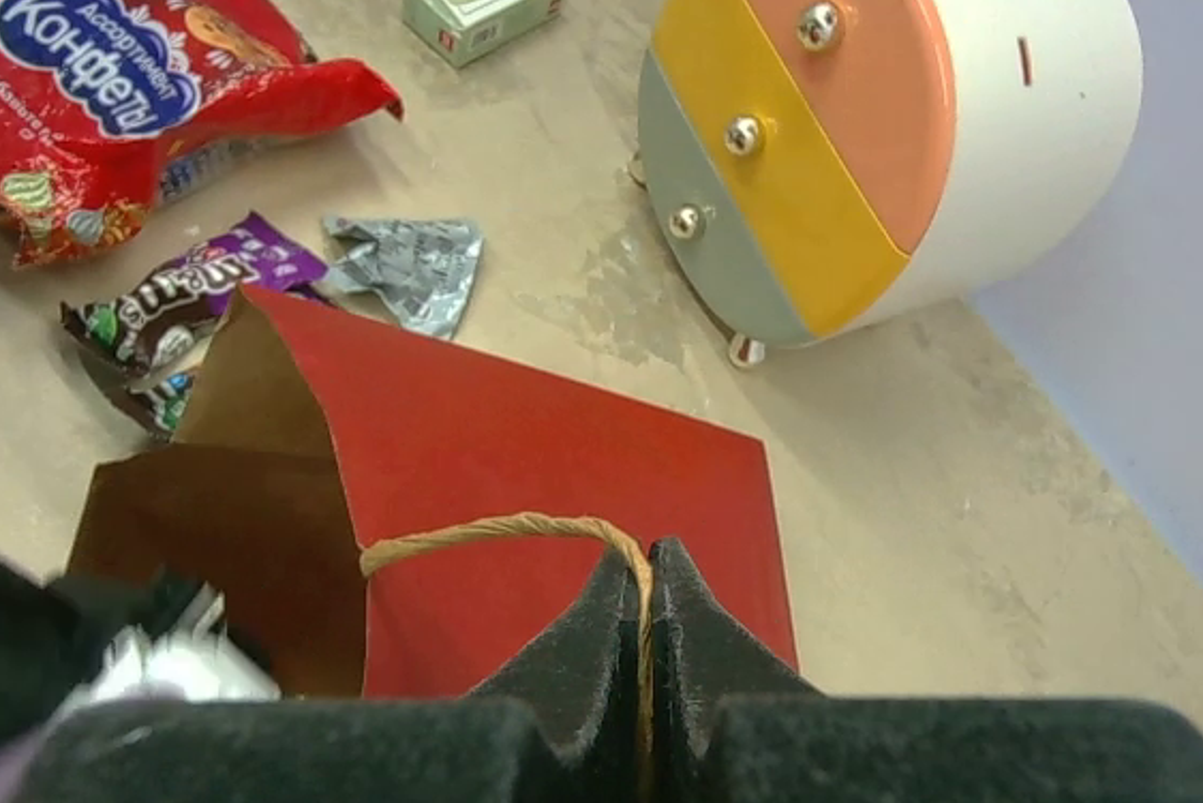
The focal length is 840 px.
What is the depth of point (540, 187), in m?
0.564
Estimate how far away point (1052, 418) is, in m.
0.666
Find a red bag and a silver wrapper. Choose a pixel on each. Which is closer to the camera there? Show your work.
Red bag: at (112, 56), depth: about 41.2 cm
Silver wrapper: at (416, 264), depth: about 48.2 cm
Depths: 41.2 < 48.2
Closer to the camera: red bag
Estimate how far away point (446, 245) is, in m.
0.495
